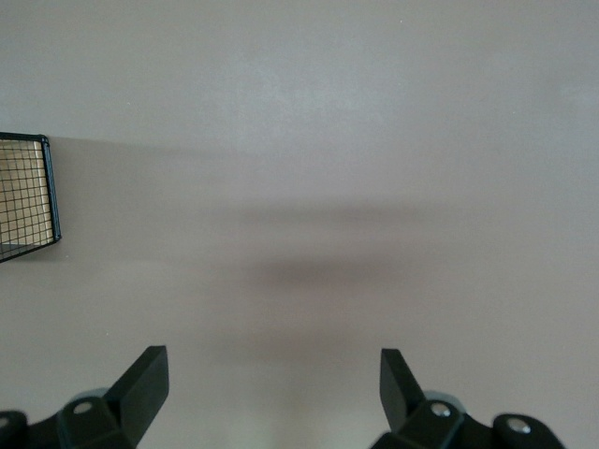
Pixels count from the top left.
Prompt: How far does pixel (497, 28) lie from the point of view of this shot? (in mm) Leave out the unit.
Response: 479

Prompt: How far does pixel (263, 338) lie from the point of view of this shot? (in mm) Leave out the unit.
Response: 577

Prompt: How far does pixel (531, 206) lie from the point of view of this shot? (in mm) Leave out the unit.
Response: 527

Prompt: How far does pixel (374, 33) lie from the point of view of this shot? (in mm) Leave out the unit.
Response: 483

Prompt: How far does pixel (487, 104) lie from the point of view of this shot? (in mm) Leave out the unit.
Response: 499

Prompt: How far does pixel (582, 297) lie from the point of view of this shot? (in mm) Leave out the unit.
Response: 554

